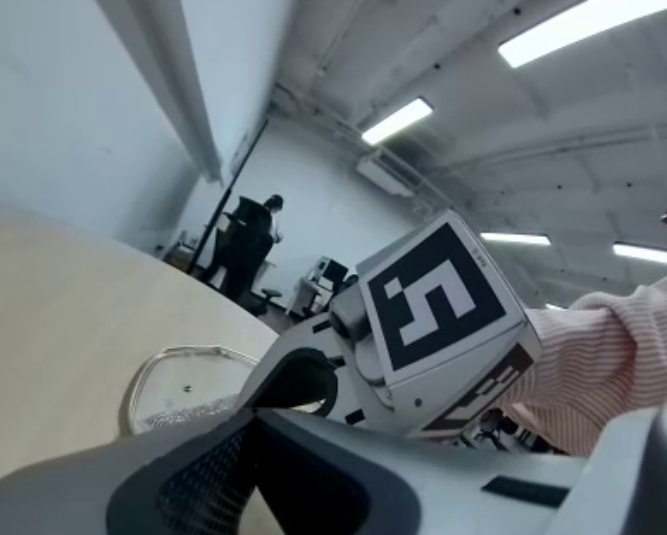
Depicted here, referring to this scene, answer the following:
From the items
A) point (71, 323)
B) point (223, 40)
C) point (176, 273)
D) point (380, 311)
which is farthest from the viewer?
point (223, 40)

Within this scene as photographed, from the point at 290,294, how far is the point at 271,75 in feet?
11.036

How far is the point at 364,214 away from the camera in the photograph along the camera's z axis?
479.7 cm

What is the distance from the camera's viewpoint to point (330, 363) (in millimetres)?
172

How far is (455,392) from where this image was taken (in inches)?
3.74

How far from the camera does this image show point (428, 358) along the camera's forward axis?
108 millimetres

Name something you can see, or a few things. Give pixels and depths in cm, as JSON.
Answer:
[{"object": "lid", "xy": [181, 390], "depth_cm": 24.3}]

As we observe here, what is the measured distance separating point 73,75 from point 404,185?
442.4 cm

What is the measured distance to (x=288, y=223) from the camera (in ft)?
14.242

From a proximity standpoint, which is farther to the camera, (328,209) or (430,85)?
(328,209)

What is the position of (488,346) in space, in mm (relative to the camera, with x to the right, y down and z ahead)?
(59, 28, 94)

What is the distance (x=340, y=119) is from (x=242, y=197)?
2566mm

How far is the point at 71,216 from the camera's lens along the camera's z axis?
2.271 feet

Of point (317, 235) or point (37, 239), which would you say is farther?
point (317, 235)

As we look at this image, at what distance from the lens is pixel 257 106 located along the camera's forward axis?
2.891m

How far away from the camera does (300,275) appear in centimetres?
455.5

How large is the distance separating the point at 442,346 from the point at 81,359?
1.014ft

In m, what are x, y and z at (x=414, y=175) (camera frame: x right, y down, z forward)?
(1.330, -1.454, 4.175)
